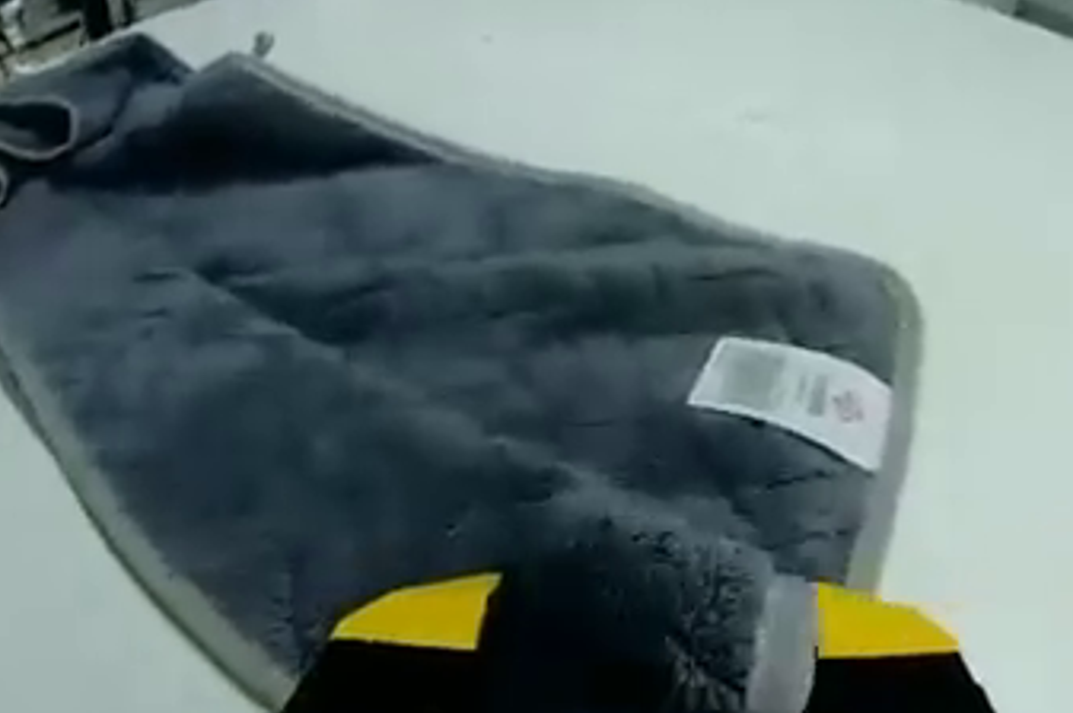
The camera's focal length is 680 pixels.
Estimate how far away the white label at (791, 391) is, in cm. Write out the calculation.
Physical size ≈ 5.3 cm
Opposite edges: (706, 359), (891, 429)
Apparent size = sqrt((891 - 706)^2 + (429 - 359)^2) = 198 px
Distance from the camera = focal length * physical size / apparent size = 680 * 5.3 / 198 = 18.2 cm
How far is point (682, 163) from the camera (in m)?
0.293
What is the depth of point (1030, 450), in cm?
16.2
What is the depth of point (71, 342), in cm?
15.1
